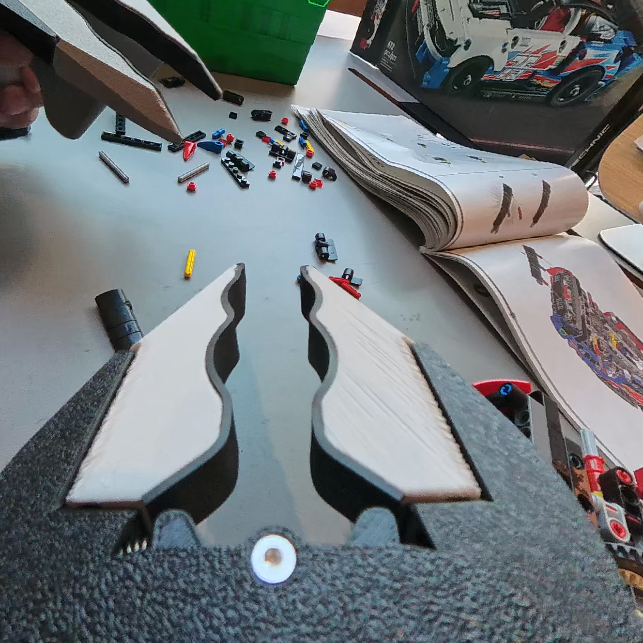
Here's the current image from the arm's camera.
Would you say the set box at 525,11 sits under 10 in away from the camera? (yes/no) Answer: no
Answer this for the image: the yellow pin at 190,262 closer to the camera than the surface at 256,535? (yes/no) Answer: no
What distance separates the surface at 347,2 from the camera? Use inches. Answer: It's roughly 28.8 in from the lens.
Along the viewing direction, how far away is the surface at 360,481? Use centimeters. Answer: Looks like 6.9 cm.
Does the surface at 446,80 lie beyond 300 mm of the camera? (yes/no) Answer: yes
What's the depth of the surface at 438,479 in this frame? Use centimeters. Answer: The surface at 438,479 sits about 7.0 cm away.
